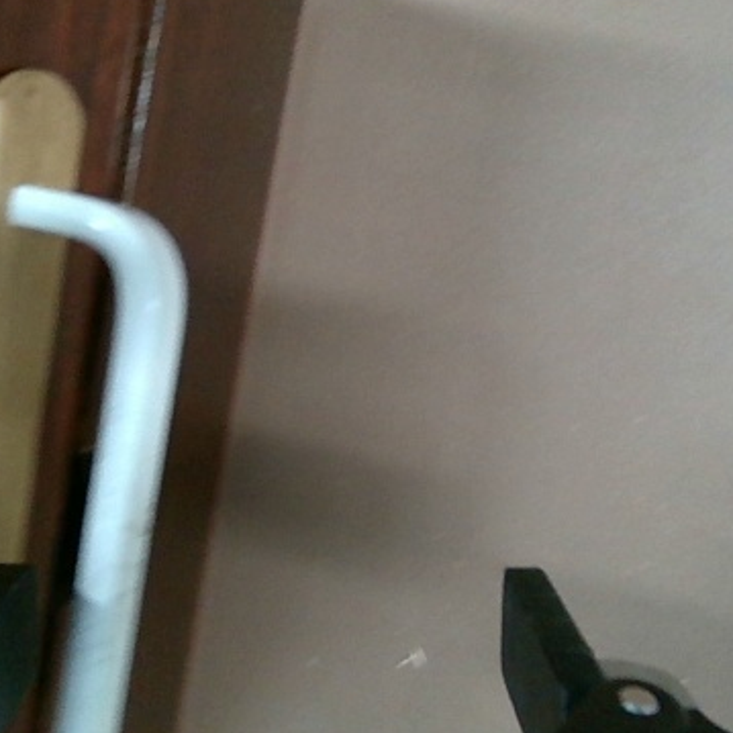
gripper aim correction toward the white handle - 0.021 m left and 0.073 m up.
distance from camera to the white handle - 0.142 m.
